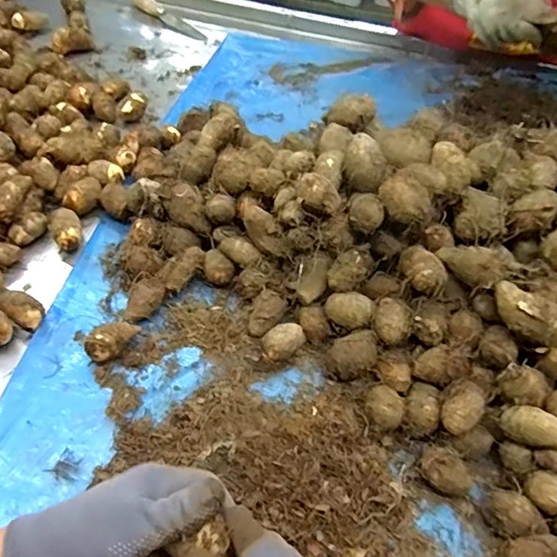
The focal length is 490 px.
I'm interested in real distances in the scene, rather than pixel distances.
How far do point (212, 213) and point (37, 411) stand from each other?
0.279 m

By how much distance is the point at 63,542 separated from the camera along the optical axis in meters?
0.271

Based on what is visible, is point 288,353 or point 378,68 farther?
point 378,68

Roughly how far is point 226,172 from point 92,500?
1.253 feet

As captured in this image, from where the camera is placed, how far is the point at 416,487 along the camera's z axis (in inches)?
17.57

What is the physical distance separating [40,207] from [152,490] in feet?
1.452

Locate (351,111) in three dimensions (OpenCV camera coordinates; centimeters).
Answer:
(7.8, -18.5, 58.7)

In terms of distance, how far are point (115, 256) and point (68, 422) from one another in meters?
0.216

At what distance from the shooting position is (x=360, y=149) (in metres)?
0.509

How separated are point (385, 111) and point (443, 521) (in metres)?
0.629

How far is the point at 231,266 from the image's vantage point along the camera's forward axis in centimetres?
56.0

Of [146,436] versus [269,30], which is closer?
[146,436]

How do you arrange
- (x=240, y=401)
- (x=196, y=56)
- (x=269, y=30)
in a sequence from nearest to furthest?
(x=240, y=401), (x=196, y=56), (x=269, y=30)

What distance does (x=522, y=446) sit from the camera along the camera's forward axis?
44.7 cm

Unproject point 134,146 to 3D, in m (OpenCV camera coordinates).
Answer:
(-0.203, -0.179, 0.678)

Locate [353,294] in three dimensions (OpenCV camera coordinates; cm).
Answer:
(7.4, 2.0, 51.3)

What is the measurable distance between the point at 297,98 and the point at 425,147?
37.7 cm

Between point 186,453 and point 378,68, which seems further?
point 378,68

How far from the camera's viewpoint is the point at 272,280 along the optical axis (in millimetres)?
542

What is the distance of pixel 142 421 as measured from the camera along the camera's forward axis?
44.3 centimetres

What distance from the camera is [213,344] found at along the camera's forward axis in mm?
514

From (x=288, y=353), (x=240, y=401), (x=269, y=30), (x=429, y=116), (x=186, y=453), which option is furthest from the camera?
(x=269, y=30)

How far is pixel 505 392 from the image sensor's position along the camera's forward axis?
1.507ft
